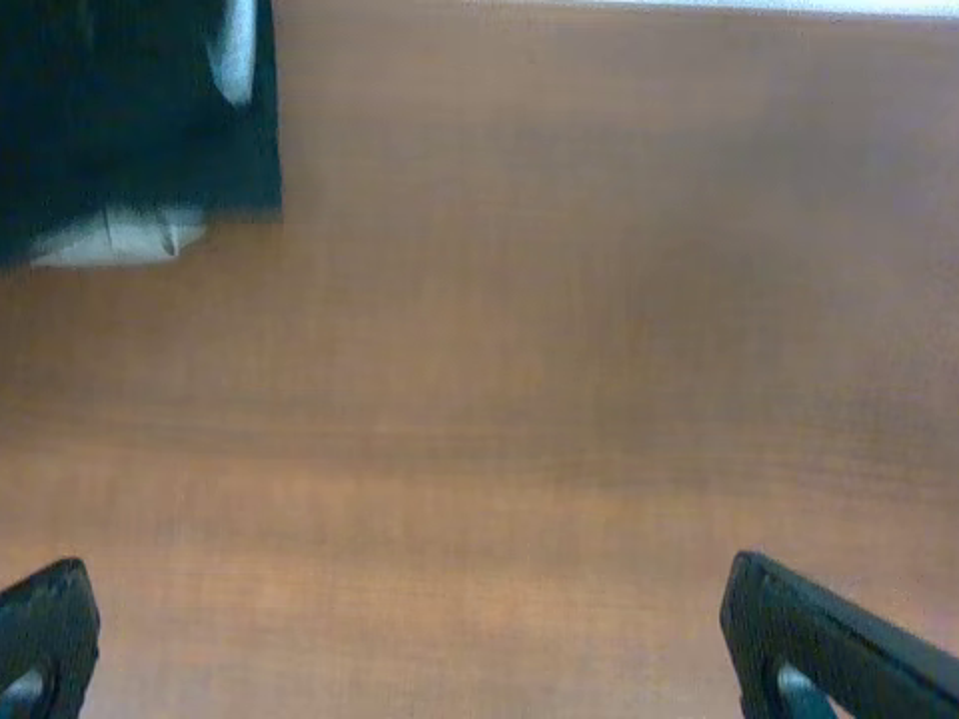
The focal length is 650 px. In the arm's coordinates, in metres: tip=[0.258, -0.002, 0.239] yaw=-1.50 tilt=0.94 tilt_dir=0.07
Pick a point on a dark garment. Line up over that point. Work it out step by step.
Dark garment: at (50, 116)
Where the gripper would land: (409, 669)
Gap right in the image: about -0.236 m
Gap up in the image: about 0.316 m
Image right, in the arm's axes = (cos(yaw), sin(yaw)) = (cos(-1.50), sin(-1.50)) = (0.071, -0.997)
Image up, in the arm's axes = (-sin(yaw), cos(yaw)) = (0.997, 0.071)
Move = gap right * image right + gap up * image up = -0.236 * (0.071, -0.997) + 0.316 * (0.997, 0.071) = (0.298, 0.258) m
Target = tip + move = (0.258, -0.002) + (0.298, 0.258) = (0.556, 0.256) m
Distance to move = sqrt(0.298^2 + 0.258^2) = 0.394 m
Lined up already (within 0.02 m)? 0.394 >= 0.02, so no
